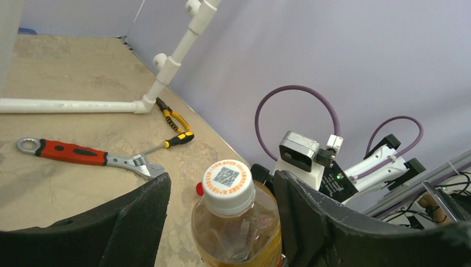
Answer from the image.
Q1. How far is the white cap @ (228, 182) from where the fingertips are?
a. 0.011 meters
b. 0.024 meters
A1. a. 0.011 meters

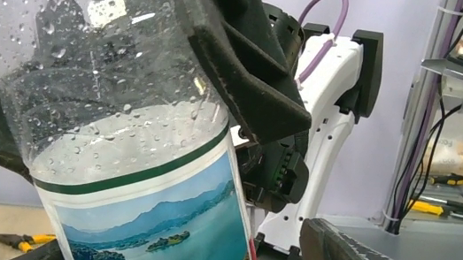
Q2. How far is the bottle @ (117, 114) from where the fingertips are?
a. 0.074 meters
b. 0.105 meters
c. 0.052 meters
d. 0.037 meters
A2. a. 0.074 meters

